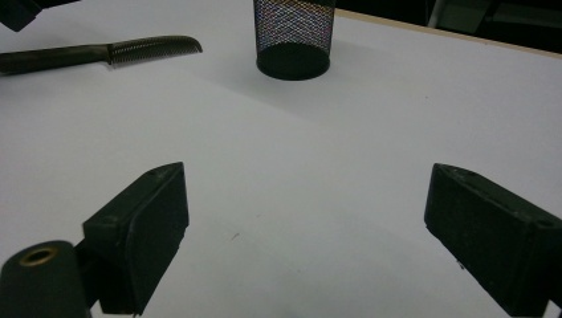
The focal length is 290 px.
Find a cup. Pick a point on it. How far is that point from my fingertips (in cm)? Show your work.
Where the fingertips would meet: at (303, 175), depth ≈ 11.2 cm
Cup: at (293, 21), depth ≈ 26.0 cm
Forward = object depth − fingertip depth = 26.0 − 11.2 = 14.8 cm
Right of the fingertips ≈ 0.3 cm
Down from the fingertips ≈ -13.0 cm
Total distance = √(forward² + right² + down²) = √(14.8² + 0.3² + (-13.0)²) = 19.7 cm
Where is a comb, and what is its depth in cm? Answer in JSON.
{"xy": [145, 49], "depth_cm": 33.3}
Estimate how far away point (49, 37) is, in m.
0.377
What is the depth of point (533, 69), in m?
0.315
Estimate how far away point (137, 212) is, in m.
0.065
